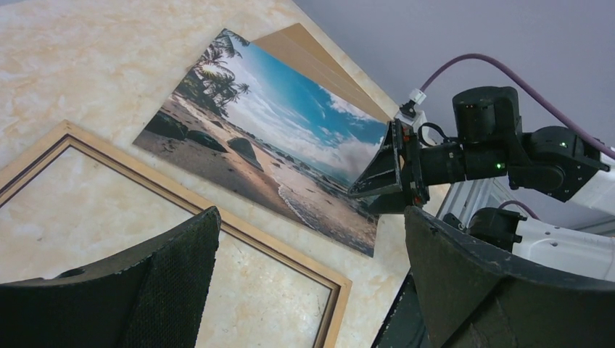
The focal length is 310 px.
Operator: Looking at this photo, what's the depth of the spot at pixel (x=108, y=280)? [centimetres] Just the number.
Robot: 6.7
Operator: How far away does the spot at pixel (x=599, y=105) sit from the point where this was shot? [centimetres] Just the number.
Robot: 57.5
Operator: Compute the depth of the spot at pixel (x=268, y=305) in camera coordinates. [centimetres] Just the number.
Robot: 41.2
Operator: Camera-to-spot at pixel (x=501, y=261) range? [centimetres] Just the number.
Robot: 8.2
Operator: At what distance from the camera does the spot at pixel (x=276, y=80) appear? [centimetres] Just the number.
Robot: 59.0
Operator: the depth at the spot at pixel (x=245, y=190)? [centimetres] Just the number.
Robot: 46.4
